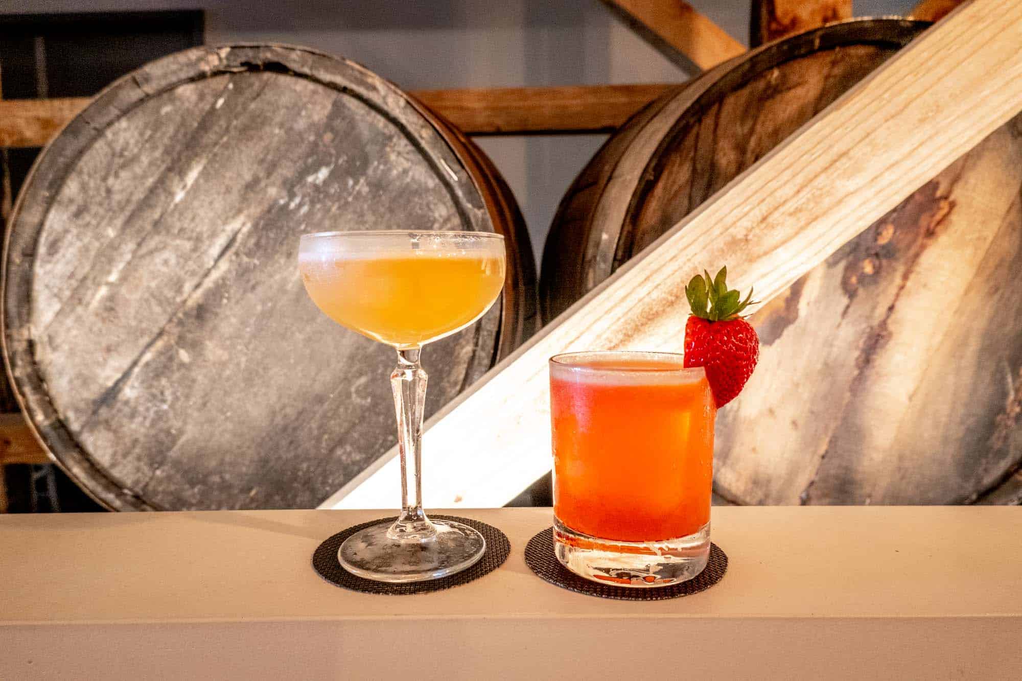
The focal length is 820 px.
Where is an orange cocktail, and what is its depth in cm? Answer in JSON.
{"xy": [631, 463], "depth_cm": 36.3}
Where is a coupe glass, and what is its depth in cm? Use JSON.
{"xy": [405, 320], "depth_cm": 42.9}
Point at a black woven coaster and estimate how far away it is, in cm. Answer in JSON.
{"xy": [458, 579], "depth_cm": 38.2}
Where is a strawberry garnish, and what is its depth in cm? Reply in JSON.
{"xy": [719, 335], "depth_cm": 35.5}
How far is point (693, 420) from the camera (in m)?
0.37
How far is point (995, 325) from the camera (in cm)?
63.1
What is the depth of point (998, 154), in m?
0.63
